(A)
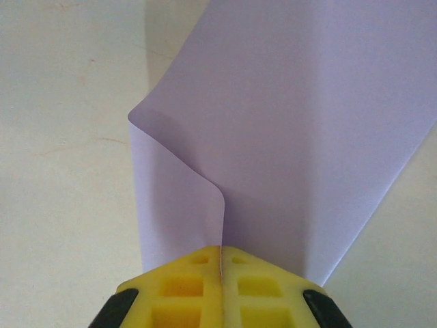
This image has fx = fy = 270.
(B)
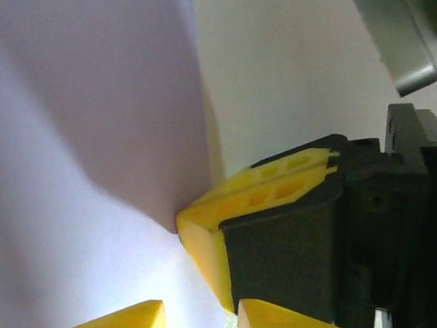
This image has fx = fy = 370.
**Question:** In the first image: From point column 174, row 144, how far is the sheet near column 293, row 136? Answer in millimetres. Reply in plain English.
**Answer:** roughly 49 mm

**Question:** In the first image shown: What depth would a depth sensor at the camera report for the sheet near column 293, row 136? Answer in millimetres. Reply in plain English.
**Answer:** Somewhere near 96 mm.

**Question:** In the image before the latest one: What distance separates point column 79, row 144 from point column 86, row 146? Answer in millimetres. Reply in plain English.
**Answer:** The distance is about 5 mm.

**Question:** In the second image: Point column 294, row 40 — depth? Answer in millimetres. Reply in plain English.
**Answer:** I'd say 163 mm.

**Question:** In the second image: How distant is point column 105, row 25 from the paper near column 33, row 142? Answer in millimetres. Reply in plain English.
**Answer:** 43 mm or so.

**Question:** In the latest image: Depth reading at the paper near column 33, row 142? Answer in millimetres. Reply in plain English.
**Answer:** 110 mm.

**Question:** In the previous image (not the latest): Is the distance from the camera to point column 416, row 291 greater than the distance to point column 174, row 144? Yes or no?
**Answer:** no

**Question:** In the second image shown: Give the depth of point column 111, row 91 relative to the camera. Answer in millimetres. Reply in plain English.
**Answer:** It's 121 mm away.

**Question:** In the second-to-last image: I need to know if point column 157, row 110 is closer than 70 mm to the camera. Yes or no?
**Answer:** no

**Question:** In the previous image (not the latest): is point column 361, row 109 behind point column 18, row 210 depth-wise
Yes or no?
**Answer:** no

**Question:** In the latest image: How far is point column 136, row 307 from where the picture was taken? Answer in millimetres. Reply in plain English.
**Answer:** It's roughly 82 mm from the lens.

